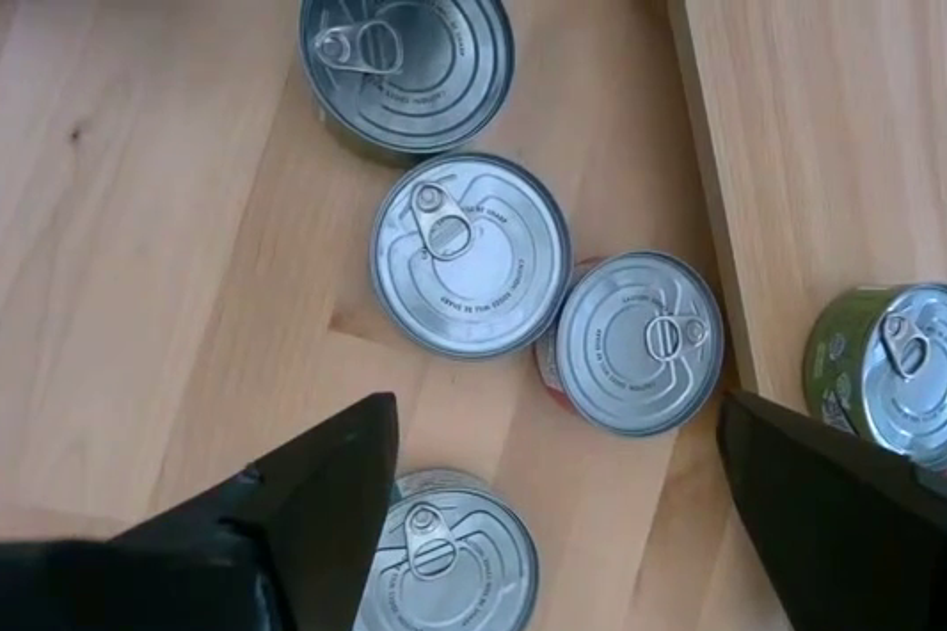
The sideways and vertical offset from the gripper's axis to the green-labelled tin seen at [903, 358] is 178 millimetres right and 55 millimetres down.
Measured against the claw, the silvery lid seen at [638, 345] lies right.
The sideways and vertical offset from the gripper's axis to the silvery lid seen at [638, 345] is 56 millimetres right and 51 millimetres down.
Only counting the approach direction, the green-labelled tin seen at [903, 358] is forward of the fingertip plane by 147 millimetres.
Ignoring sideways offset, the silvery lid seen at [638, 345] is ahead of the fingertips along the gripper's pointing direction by 153 millimetres.
